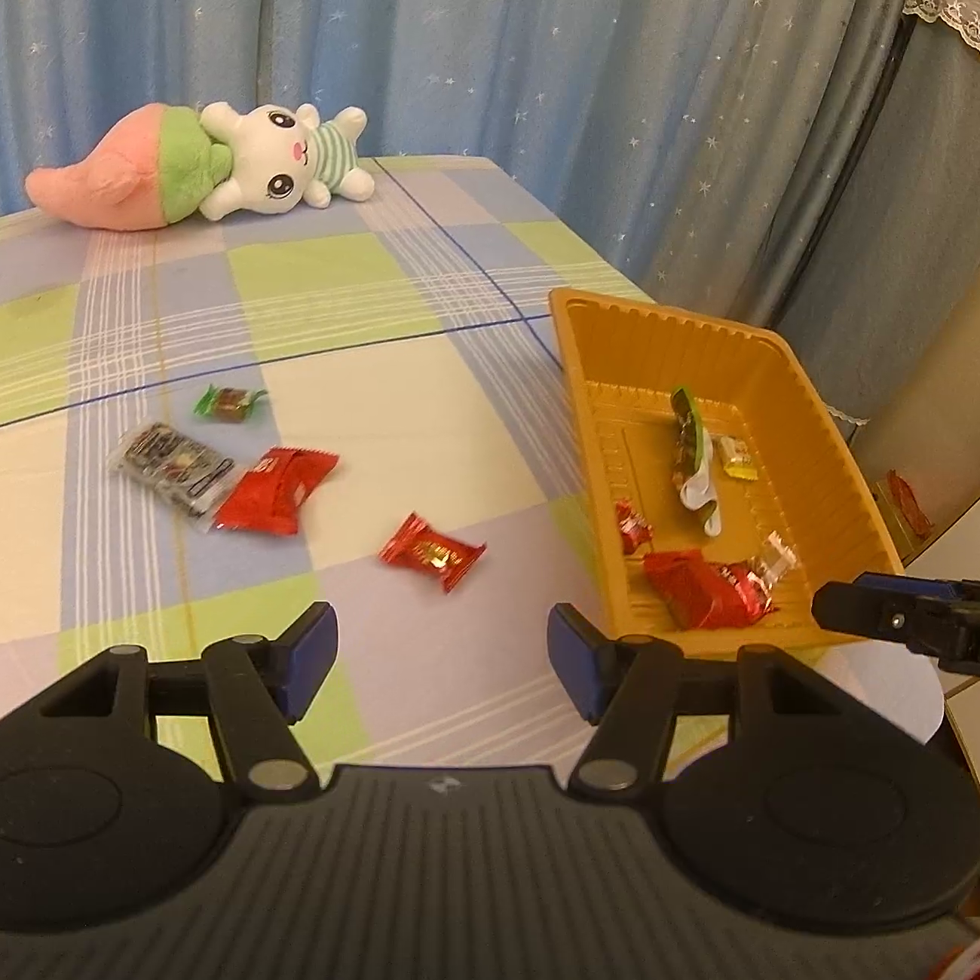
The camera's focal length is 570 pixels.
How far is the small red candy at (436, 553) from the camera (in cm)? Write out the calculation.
Real size ≈ 4.5 cm
Opposite edges: (395, 533), (468, 569)
Size in pixels = √((468 - 395)² + (569 - 533)²) = 81 px
Depth = focal length × real size / size in pixels = 570 × 4.5 / 81 = 31.7 cm
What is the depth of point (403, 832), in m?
0.050
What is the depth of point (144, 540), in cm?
28.6
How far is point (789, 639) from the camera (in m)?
0.225
